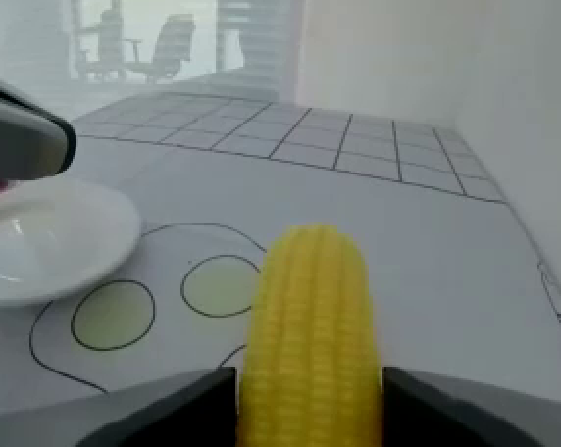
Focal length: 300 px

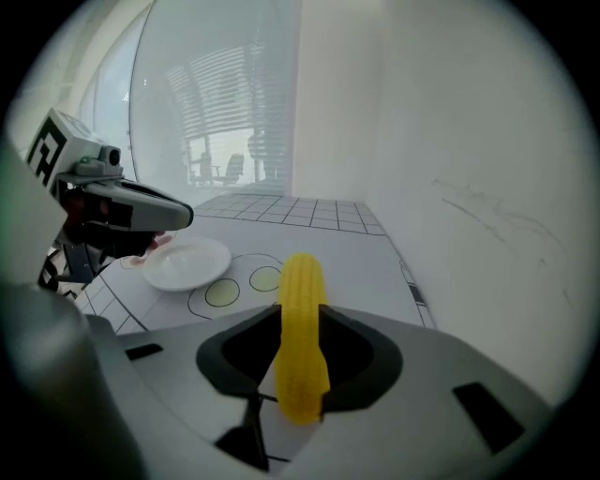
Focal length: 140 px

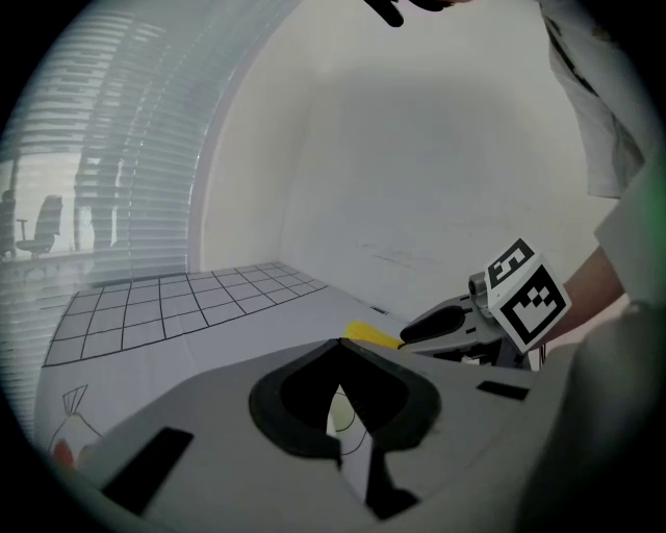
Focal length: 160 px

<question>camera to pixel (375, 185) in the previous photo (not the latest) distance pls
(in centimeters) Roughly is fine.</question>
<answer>39</answer>
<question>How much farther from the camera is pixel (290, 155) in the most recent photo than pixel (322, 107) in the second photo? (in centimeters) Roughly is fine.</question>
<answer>11</answer>
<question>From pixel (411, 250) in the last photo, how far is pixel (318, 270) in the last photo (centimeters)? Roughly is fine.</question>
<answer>27</answer>
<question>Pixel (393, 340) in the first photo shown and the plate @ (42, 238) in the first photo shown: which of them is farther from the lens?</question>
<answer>plate @ (42, 238) in the first photo shown</answer>
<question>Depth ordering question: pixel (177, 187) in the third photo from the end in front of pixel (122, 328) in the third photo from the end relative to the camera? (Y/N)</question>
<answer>N</answer>
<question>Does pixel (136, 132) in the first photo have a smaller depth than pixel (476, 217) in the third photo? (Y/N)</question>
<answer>N</answer>
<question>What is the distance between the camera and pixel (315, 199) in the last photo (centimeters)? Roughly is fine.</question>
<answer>46</answer>
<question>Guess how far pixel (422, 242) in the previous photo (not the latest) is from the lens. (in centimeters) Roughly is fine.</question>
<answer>18</answer>
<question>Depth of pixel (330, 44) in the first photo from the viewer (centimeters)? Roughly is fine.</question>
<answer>41</answer>
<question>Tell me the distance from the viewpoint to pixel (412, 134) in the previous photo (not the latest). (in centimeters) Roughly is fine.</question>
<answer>19</answer>
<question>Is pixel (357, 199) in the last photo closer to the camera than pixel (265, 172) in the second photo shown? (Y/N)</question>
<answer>Y</answer>
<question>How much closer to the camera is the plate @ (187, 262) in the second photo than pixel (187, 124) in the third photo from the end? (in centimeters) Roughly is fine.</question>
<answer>18</answer>
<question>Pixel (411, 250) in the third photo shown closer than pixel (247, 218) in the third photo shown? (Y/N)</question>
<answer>Y</answer>
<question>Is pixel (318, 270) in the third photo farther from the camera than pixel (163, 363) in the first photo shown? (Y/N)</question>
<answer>Y</answer>
